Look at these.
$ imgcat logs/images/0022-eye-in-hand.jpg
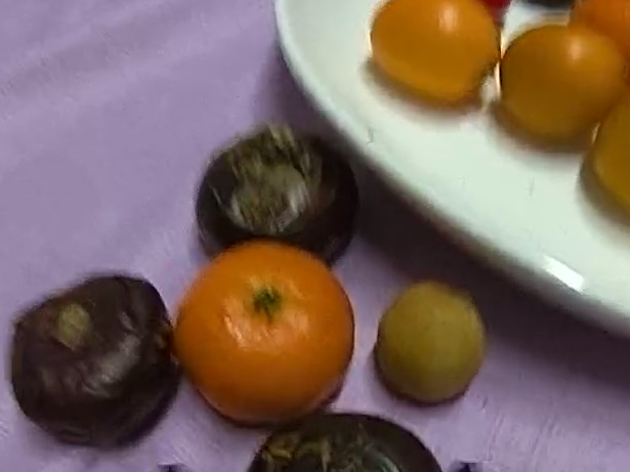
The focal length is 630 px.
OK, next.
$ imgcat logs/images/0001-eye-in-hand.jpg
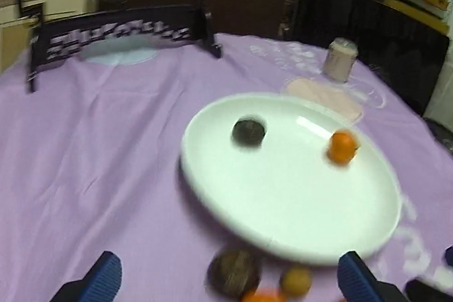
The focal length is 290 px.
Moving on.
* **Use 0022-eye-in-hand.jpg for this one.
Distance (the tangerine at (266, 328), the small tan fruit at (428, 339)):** 3 cm
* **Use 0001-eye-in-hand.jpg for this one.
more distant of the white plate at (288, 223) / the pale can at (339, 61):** the pale can
